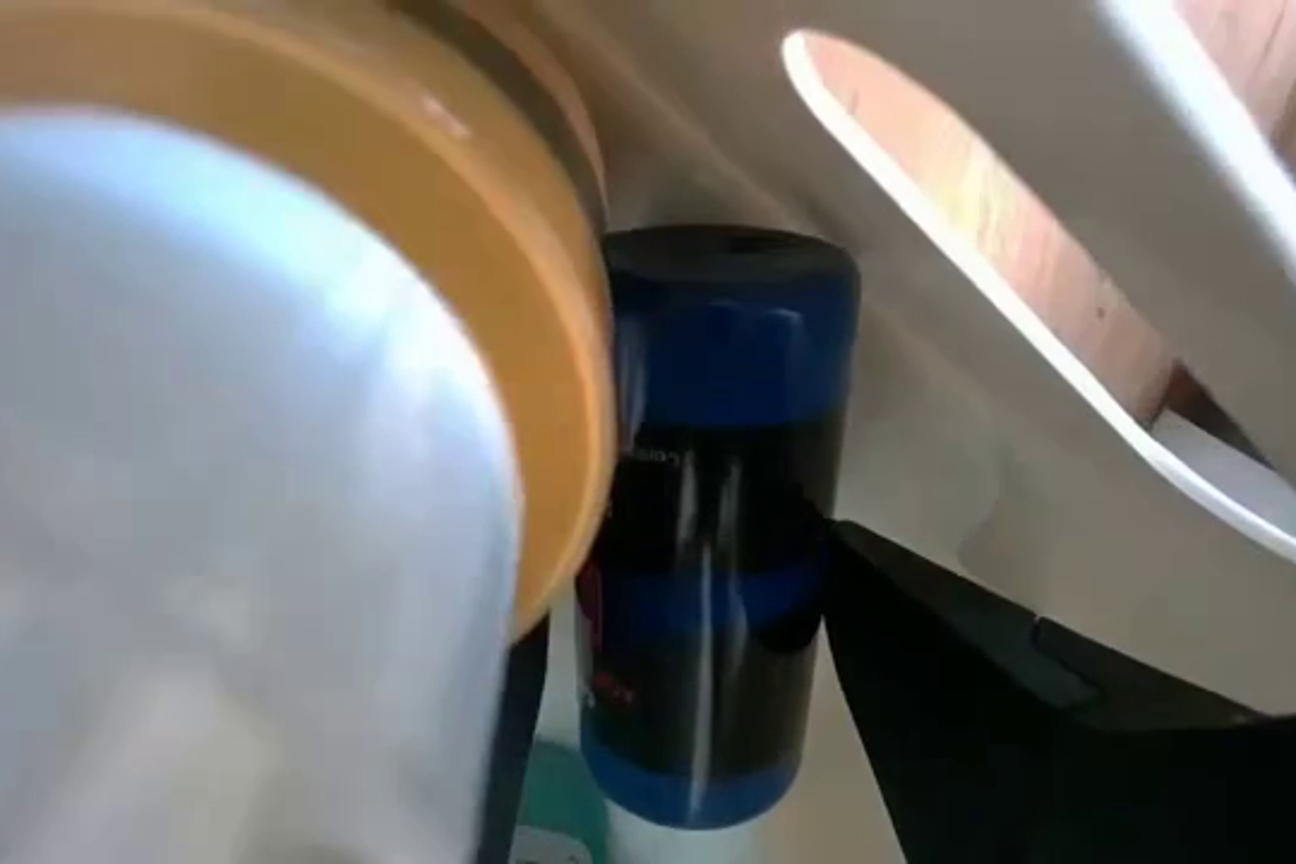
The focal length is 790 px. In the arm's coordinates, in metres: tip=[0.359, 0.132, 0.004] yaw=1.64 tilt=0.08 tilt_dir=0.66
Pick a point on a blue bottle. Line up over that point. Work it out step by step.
Blue bottle: at (702, 519)
Spot straight below the gripper: (703, 557)
Offset right in the picture ≈ -0.004 m
Offset up in the picture ≈ 0.017 m
Picture right, in the arm's axes = (cos(yaw), sin(yaw)) = (cos(1.64), sin(1.64)) = (-0.069, 0.998)
Picture up, in the arm's axes = (-sin(yaw), cos(yaw)) = (-0.998, -0.069)
Move = offset right · picture right + offset up · picture up = -0.004 · (-0.069, 0.998) + 0.017 · (-0.998, -0.069) = (-0.017, -0.005) m
New position = tip + move = (0.359, 0.132) + (-0.017, -0.005) = (0.342, 0.127) m
Distance to move = √((-0.017)² + (-0.005)²) = 0.018 m
Lined up to begin with (within 0.02 m)? 0.018 < 0.02, so yes
